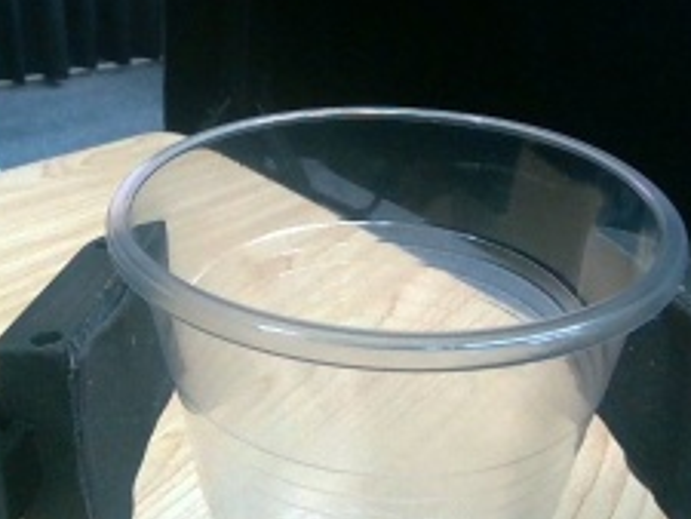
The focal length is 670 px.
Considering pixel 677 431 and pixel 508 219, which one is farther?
pixel 508 219

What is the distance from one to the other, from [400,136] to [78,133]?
6.362 ft

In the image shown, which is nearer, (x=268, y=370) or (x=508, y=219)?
(x=268, y=370)

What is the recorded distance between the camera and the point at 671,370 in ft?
0.270

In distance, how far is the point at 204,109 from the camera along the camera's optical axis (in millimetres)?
1447

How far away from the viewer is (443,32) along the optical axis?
3.905 feet

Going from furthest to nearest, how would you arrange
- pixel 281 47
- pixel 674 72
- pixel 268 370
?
pixel 281 47, pixel 674 72, pixel 268 370

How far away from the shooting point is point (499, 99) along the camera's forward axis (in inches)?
46.15

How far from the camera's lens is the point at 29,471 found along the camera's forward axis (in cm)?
7.0

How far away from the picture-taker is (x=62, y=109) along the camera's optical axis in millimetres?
1992

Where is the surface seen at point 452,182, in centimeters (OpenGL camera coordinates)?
(1.9, 1.4, -12.1)

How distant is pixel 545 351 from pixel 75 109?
217.3cm

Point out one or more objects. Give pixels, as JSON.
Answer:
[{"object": "clear plastic cup", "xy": [385, 345]}]

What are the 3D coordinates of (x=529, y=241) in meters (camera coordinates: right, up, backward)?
(0.030, 0.003, -0.112)

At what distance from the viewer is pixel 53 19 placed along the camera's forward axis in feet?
6.792

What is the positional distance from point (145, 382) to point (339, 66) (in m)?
1.346

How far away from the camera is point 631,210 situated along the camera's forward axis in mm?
89
